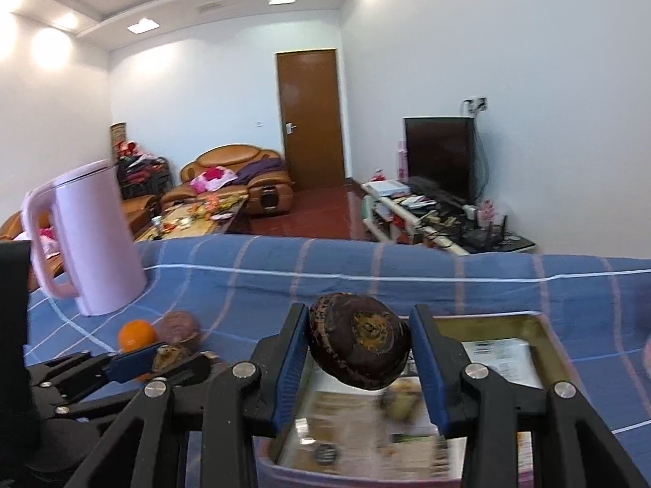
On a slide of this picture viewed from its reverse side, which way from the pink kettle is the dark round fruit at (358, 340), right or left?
Left
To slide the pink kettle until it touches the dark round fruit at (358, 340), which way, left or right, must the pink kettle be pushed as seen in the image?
Right
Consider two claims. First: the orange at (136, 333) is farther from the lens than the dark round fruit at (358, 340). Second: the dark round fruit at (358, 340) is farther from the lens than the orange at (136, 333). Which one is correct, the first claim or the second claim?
The first claim
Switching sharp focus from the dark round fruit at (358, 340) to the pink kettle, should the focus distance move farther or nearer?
Farther
